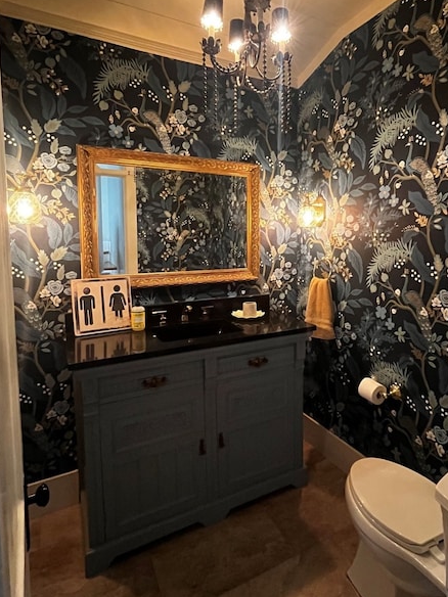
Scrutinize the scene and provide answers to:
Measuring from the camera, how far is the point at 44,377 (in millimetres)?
1937

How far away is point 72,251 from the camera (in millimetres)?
1890

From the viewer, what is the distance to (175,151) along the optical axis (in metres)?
1.98

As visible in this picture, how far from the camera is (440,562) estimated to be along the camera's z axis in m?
1.11

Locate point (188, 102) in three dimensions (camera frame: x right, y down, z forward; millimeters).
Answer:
(-203, -1161, 1956)

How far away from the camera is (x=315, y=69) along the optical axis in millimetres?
2052

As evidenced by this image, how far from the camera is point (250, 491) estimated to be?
1.91 metres

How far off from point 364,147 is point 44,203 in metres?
1.72

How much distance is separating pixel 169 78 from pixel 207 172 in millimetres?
553

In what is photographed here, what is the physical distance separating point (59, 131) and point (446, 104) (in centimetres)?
185

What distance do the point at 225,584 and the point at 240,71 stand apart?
7.08 feet

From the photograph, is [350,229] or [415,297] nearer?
[415,297]

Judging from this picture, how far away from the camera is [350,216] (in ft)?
6.37

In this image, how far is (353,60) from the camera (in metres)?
1.76

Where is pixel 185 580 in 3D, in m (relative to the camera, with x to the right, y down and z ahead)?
(-0.15, 1.18, 1.60)

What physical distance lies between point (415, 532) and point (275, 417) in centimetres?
82

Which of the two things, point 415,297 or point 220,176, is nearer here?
point 415,297

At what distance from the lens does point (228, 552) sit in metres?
1.70

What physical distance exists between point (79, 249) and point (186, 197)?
659mm

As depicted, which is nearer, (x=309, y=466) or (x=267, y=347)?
(x=267, y=347)

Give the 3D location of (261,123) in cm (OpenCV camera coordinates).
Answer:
(25, -117, 217)
